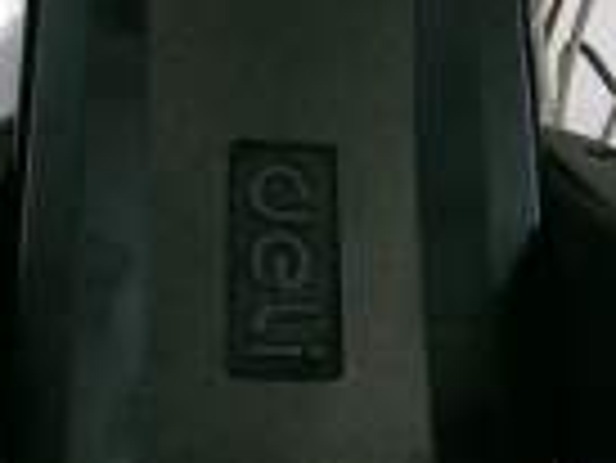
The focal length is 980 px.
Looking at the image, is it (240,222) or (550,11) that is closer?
(240,222)

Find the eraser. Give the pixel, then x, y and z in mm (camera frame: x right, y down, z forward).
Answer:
[281, 47], at (-2, -16, 82)

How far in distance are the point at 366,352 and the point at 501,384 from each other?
0.011m

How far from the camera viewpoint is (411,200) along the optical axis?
0.266 ft

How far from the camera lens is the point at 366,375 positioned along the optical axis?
3.06 inches

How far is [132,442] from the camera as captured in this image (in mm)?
73

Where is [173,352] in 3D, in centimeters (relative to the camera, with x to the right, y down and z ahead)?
(-1.0, 0.9, 7.5)

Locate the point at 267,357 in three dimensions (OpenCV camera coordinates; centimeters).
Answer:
(-0.3, 1.0, 7.7)

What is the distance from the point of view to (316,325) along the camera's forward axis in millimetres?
78

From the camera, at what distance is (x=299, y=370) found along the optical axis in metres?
0.077

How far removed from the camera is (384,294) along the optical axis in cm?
7.9

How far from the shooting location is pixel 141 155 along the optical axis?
0.078 m

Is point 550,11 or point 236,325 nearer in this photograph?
point 236,325

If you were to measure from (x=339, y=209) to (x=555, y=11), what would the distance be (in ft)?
0.214

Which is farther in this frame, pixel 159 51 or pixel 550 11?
pixel 550 11

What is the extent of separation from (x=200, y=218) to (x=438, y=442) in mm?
25

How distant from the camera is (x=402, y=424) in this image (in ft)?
0.255
